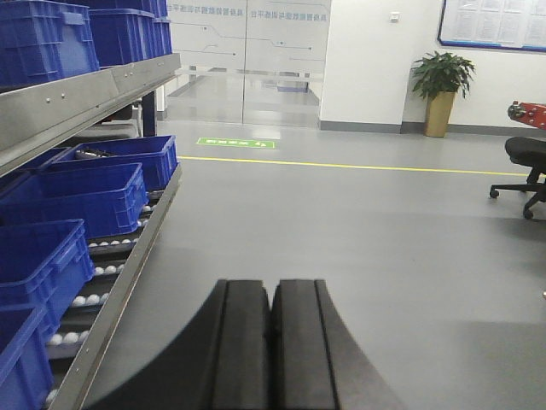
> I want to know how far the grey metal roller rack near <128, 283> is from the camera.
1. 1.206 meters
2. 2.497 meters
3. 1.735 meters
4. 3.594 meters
1
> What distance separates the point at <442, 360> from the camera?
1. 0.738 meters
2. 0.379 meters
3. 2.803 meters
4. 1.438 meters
4
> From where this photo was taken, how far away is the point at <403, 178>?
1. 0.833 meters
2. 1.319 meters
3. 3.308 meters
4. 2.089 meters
3
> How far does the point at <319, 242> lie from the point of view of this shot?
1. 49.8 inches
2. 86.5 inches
2
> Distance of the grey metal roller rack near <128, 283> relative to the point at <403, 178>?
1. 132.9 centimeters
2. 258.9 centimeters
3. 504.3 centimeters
2
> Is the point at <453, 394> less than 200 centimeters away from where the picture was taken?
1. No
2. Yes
2
